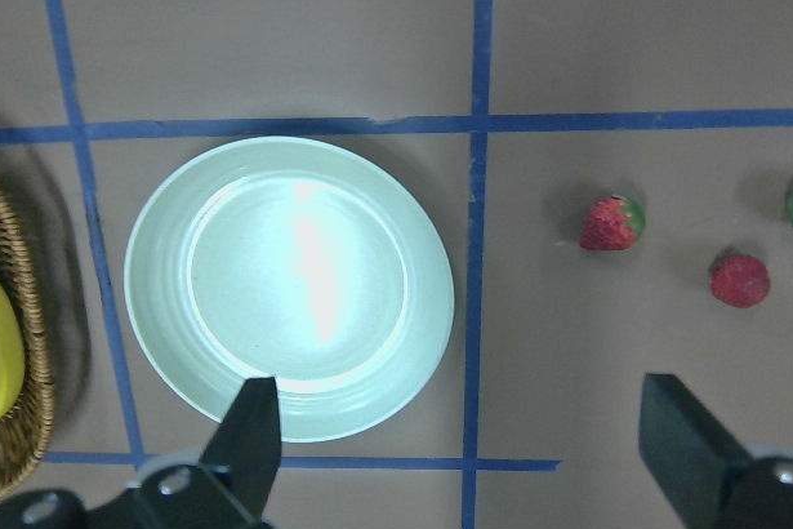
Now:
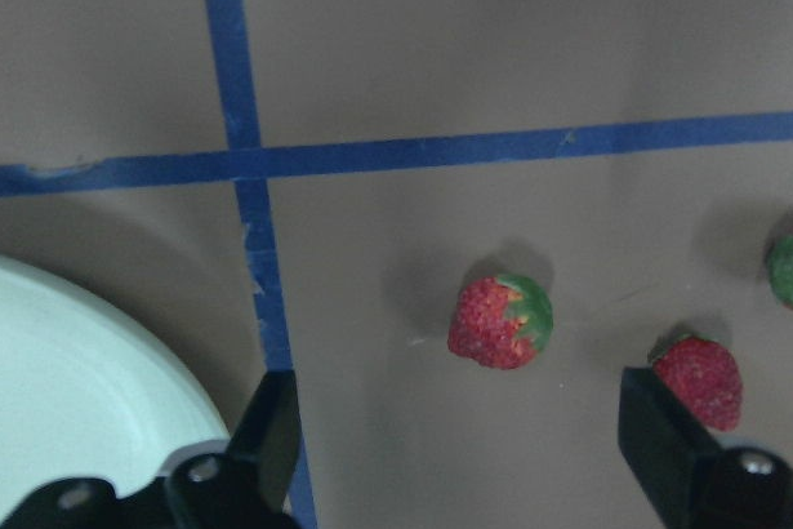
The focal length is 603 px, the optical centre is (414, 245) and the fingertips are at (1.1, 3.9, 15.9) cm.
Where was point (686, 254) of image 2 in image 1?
[733, 198]
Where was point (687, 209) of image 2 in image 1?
[733, 167]
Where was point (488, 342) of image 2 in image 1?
[607, 227]
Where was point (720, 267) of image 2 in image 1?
[755, 208]
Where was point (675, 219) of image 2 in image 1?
[725, 173]
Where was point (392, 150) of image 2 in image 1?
[558, 120]
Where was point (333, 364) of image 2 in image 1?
[507, 252]
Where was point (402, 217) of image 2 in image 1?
[559, 160]
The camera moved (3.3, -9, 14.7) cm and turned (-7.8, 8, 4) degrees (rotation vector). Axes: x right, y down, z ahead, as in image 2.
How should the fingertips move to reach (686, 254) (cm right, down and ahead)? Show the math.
Same point in image 1: (733, 198)
Lens distortion: small
Corrected for the turn = (733, 198) rotated by (7.8, -8, -4) degrees = (631, 101)
Parallax in y = 101 - 254 = -153 px
Pixels from centre = 101 - 245 = -144 px
Depth = (focal length · move down - pixels from centre · move ahead) / parallax = (603 · (-9) - (-144) · 14.7) / (-153) = (-5427 - (-2116.8)) / (-153) = -3310.2 / (-153) = 21.6 cm
Right of the camera = (x - centre x) · depth / focal length = (686 - 414) · 21.6 / 603 = 9.7 cm
Down from the camera = (y - centre y) · depth / focal length = (254 - 245) · 21.6 / 603 = 0.3 cm
Offset = (right, down, depth) - fingertips = (9.7, 0.3, 21.6) - (1.1, 3.9, 15.9) = (8.6, -3.6, 5.7) cm
Between the fingers? no
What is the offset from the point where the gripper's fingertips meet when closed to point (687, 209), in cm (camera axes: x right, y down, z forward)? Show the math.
Same point in image 1: (733, 167)
Lens distortion: small
Corrected for the turn = (733, 167) rotated by (7.8, -8, -4) degrees = (631, 70)
Parallax in y = 70 - 209 = -139 px
Pixels from centre = 70 - 245 = -175 px
Depth = (focal length · move down - pixels from centre · move ahead) / parallax = (603 · (-9) - (-175) · 14.7) / (-139) = (-5427 - (-2572.5)) / (-139) = -2854.5 / (-139) = 20.5 cm
Right of the camera = (x - centre x) · depth / focal length = (687 - 414) · 20.5 / 603 = 9.3 cm
Down from the camera = (y - centre y) · depth / focal length = (209 - 245) · 20.5 / 603 = -1.2 cm
Offset = (right, down, depth) - fingertips = (9.3, -1.2, 20.5) - (1.1, 3.9, 15.9) = (8.2, -5.1, 4.6) cm
Between the fingers? no
